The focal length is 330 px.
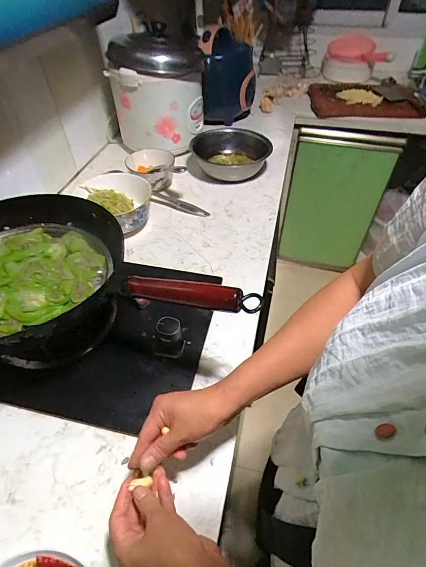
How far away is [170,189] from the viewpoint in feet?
2.905

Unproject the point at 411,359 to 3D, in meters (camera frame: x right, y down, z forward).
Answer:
(0.117, 0.045, 0.196)

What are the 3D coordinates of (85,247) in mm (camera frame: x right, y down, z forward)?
(-224, -63, 581)

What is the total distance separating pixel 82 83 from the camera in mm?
890

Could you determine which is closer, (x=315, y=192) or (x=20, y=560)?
(x=20, y=560)

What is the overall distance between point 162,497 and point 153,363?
8.47 inches

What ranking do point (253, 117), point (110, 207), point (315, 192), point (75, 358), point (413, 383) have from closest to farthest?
point (413, 383) → point (75, 358) → point (110, 207) → point (253, 117) → point (315, 192)

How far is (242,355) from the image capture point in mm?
552

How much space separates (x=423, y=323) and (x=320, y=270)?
5.253 feet

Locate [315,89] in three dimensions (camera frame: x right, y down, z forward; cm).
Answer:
(42.4, -80.3, 137.7)

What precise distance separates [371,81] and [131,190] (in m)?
1.273

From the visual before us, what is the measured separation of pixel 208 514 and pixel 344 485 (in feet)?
0.946

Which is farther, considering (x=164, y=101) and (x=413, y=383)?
(x=164, y=101)

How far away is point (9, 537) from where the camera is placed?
0.390m

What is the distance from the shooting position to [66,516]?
40.6 centimetres

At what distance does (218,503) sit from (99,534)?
14.4 centimetres

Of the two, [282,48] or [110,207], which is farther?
[282,48]

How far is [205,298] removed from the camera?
0.400 m

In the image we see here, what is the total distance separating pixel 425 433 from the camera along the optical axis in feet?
0.567

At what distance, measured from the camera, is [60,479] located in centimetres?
43.4

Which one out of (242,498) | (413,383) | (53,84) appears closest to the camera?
(413,383)

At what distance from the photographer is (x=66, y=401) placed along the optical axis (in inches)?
19.66

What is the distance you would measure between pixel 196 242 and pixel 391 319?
0.572m
